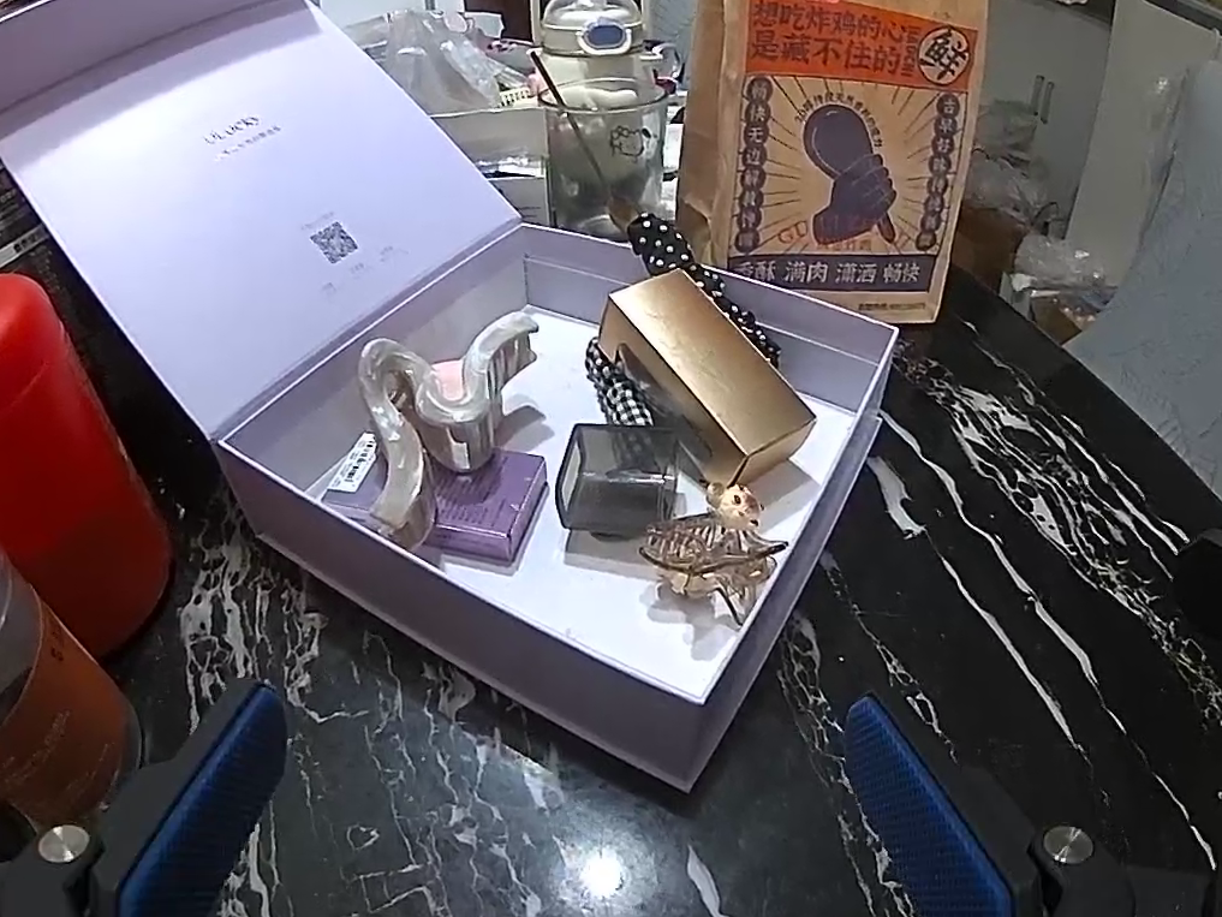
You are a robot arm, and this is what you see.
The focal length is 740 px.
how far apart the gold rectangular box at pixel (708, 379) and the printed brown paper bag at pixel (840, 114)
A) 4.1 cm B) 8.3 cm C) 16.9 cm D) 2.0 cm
C
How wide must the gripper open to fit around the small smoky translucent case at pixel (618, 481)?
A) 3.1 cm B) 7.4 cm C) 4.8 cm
C
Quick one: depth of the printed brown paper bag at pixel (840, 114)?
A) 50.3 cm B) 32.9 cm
B
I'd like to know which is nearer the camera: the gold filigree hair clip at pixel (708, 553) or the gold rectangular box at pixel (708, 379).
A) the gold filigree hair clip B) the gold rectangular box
A
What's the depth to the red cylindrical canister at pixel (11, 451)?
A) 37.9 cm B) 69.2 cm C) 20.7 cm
C
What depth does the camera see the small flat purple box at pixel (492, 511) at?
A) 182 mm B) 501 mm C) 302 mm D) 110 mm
C
